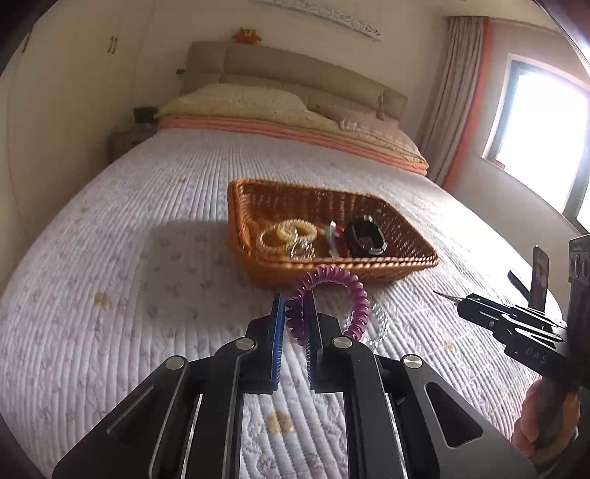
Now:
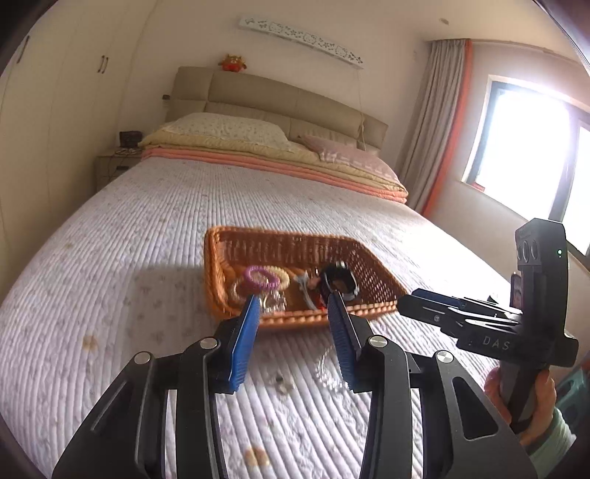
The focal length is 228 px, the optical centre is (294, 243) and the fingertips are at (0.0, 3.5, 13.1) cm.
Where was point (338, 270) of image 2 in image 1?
[365, 224]
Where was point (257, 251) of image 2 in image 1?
[282, 205]
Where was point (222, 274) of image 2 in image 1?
[246, 227]
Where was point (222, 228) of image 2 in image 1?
[246, 181]
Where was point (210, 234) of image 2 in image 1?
[234, 185]
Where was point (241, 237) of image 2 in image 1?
[265, 191]
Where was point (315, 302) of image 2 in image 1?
[343, 255]
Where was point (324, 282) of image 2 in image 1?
[352, 234]
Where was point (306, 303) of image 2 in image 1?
[333, 256]
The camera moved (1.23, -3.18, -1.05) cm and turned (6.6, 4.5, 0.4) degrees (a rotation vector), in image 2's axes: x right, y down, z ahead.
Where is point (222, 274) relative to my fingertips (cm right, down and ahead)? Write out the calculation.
Match in image 1: (246, 227)
Lens distortion: too large to triangulate
Depth by eye ≈ 31.2 cm
Right of the camera ≈ -10.3 cm
Down from the camera ≈ 4.4 cm
Offset = (right, down, depth) − fingertips = (-10.3, 4.4, 31.2) − (0.0, 3.5, 13.1) = (-10.3, 0.9, 18.1) cm
Between the fingers? no
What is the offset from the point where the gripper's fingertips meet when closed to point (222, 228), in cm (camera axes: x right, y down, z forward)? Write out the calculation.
Match in image 1: (246, 181)
Lens distortion: too large to triangulate
Depth by eye ≈ 33.1 cm
Right of the camera ≈ -10.9 cm
Down from the camera ≈ -2.3 cm
Offset = (right, down, depth) − fingertips = (-10.9, -2.3, 33.1) − (0.0, 3.5, 13.1) = (-10.9, -5.8, 20.0) cm
Between the fingers? no
